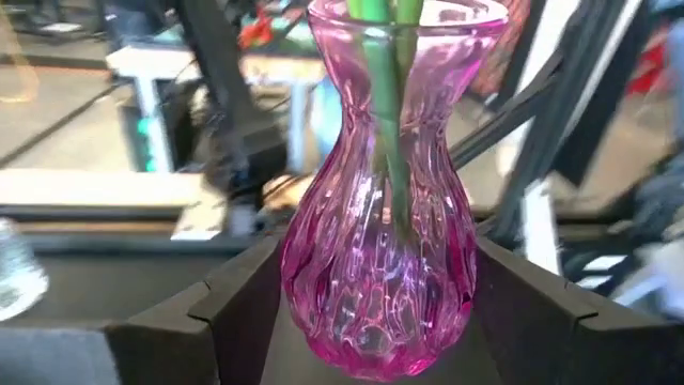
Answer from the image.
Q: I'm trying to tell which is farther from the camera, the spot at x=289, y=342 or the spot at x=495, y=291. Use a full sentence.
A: When the spot at x=289, y=342 and the spot at x=495, y=291 are compared by camera distance, the farther is the spot at x=289, y=342.
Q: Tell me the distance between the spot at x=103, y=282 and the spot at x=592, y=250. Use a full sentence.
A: The estimated distance from the spot at x=592, y=250 to the spot at x=103, y=282 is 25.8 inches.
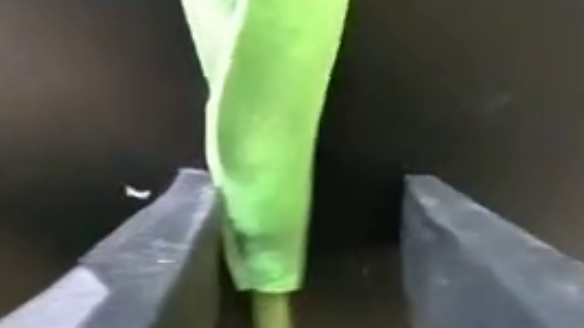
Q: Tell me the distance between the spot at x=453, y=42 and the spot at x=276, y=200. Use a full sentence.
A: The estimated distance from the spot at x=276, y=200 to the spot at x=453, y=42 is 1.3 inches.
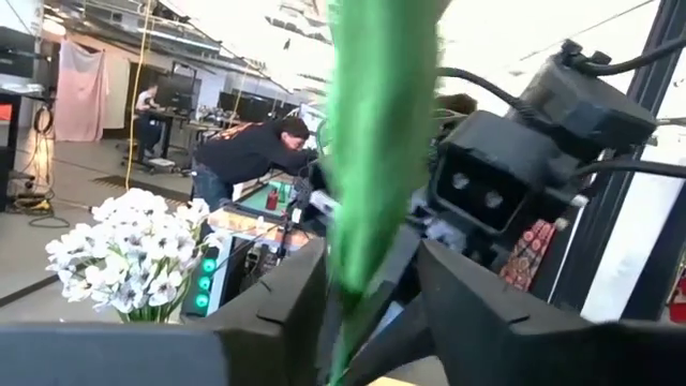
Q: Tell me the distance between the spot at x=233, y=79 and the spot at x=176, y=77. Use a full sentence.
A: The estimated distance from the spot at x=176, y=77 to the spot at x=233, y=79 is 32.1 inches.
